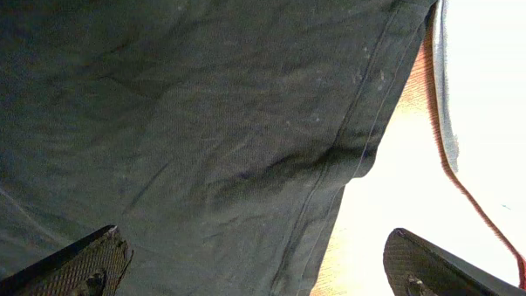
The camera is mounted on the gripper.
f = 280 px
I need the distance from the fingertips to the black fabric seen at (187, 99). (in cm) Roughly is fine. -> 16 cm.
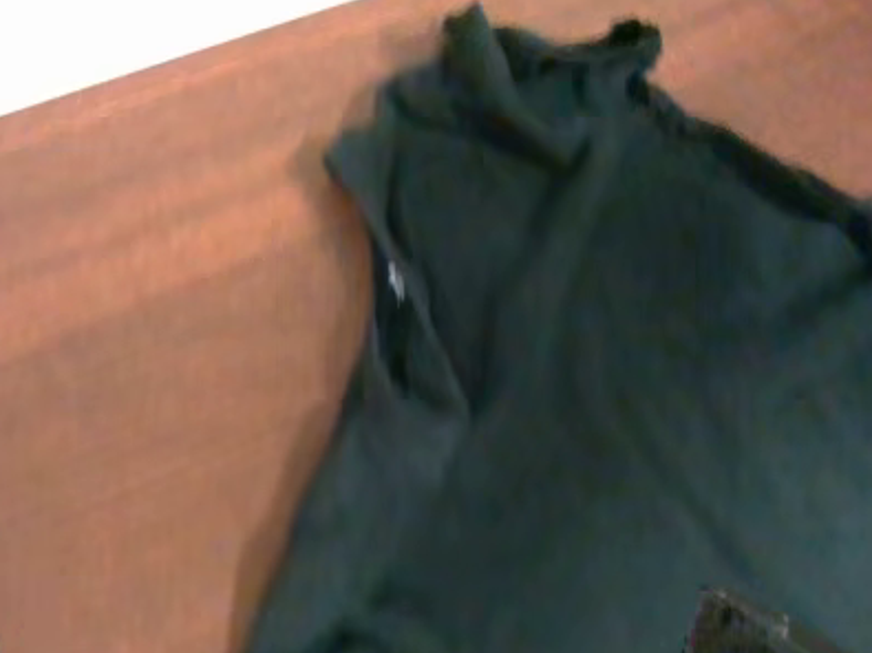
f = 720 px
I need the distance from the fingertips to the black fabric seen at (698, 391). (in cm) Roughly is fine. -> 33 cm.
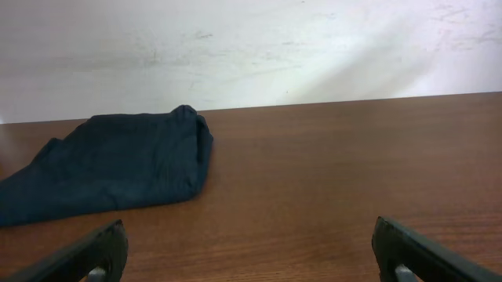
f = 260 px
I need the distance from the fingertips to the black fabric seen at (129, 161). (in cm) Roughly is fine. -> 33 cm.
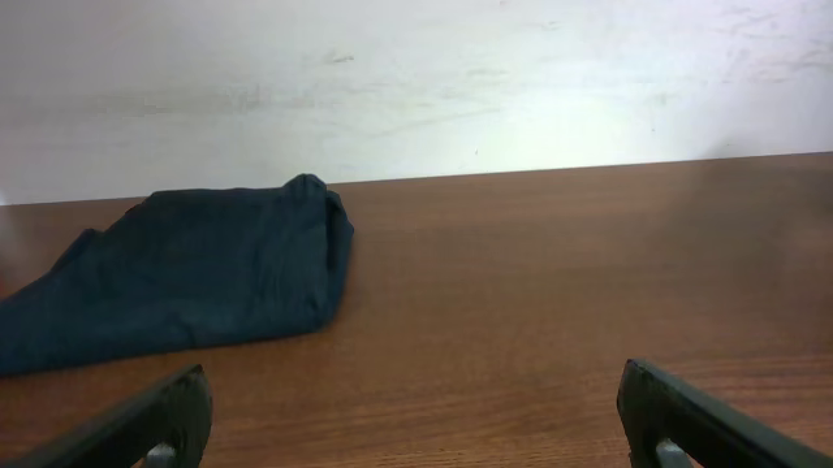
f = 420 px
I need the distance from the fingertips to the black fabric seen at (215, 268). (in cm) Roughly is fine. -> 33 cm.
